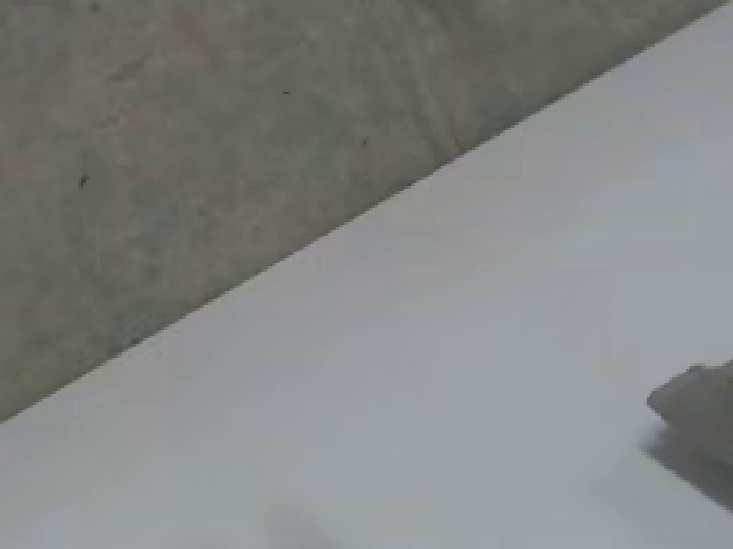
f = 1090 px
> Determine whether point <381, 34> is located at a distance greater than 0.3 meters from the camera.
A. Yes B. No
A
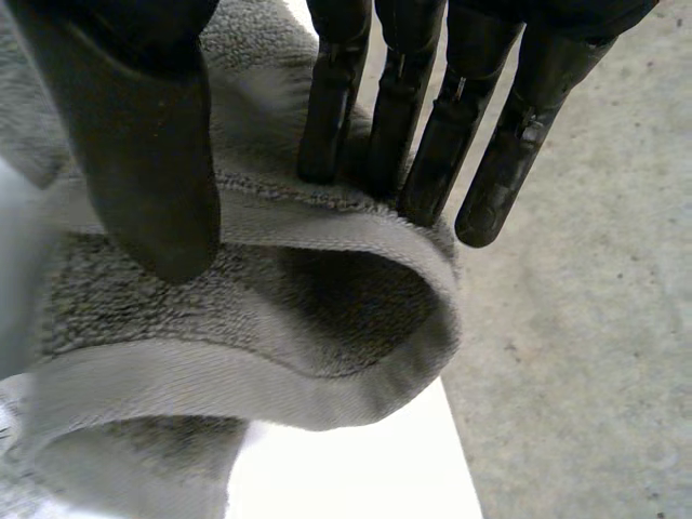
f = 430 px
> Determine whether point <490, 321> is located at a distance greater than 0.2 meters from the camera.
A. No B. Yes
B
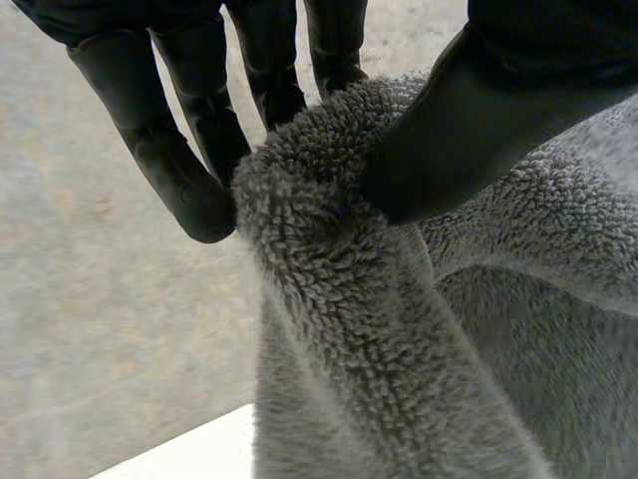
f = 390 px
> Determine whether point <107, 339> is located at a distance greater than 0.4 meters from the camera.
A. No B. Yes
B
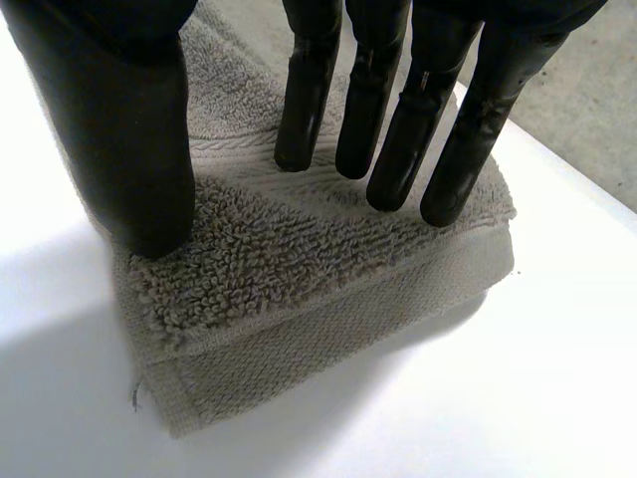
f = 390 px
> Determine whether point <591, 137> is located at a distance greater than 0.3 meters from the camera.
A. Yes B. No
A
